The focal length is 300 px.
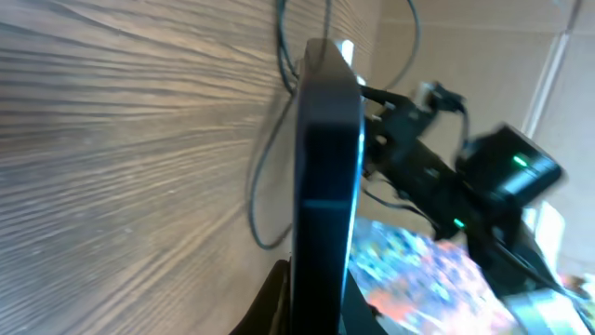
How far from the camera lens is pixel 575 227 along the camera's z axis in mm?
783

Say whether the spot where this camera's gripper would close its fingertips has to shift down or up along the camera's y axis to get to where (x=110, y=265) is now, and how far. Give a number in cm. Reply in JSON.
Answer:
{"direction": "down", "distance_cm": 3.1}

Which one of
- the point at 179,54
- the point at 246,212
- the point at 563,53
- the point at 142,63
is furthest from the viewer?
the point at 563,53

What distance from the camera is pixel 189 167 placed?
0.25 meters

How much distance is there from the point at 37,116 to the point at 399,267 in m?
1.05

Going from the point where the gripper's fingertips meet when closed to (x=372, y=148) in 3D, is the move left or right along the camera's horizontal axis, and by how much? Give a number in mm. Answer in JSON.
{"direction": "right", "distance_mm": 80}

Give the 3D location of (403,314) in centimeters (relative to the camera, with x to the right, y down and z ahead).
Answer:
(36.8, 51.2, 104.6)

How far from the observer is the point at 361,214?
1002 mm

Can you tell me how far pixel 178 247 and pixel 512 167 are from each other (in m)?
0.31

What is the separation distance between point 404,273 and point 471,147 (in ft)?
2.66

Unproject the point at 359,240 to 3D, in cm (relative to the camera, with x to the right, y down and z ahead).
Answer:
(20.7, 24.6, 102.4)

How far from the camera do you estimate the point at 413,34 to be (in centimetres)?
83.4

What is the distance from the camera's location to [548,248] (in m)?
0.82

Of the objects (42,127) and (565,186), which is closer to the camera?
(42,127)

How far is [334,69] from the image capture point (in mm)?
64

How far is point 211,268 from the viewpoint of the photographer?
0.32m

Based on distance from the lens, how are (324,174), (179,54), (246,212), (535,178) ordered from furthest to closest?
(246,212), (535,178), (179,54), (324,174)

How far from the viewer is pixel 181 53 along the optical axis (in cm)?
21.5

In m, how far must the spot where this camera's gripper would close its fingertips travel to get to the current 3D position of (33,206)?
0.14

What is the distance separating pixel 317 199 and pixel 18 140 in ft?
0.51

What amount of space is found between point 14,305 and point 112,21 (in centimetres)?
15.6

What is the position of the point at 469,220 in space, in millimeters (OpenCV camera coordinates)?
(177, 54, 311)

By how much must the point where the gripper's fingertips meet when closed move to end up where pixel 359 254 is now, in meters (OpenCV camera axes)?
(0.210, 0.263, 0.940)

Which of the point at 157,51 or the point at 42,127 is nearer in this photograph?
the point at 42,127

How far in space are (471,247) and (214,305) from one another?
0.29 m

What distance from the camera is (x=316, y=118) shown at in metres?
0.05
